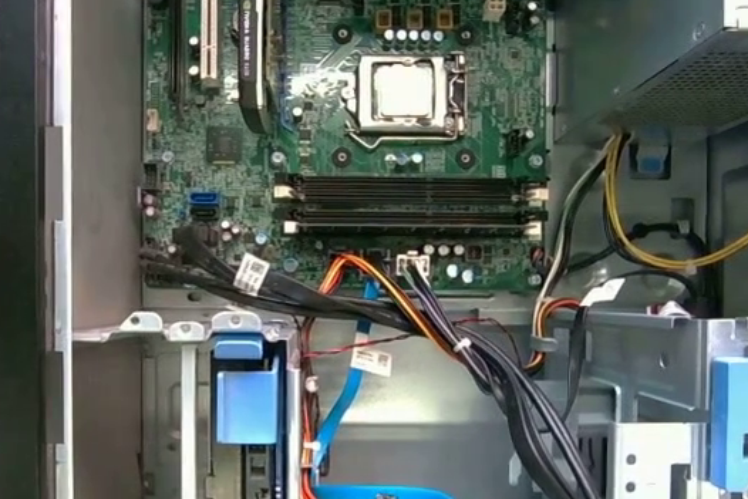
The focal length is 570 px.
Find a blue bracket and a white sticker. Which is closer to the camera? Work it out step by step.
Blue bracket: at (744, 383), depth ≈ 19.1 cm
White sticker: at (255, 269), depth ≈ 26.9 cm
Comparison: 19.1 < 26.9
Answer: blue bracket
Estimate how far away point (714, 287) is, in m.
0.341
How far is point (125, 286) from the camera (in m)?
0.315
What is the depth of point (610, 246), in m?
0.351
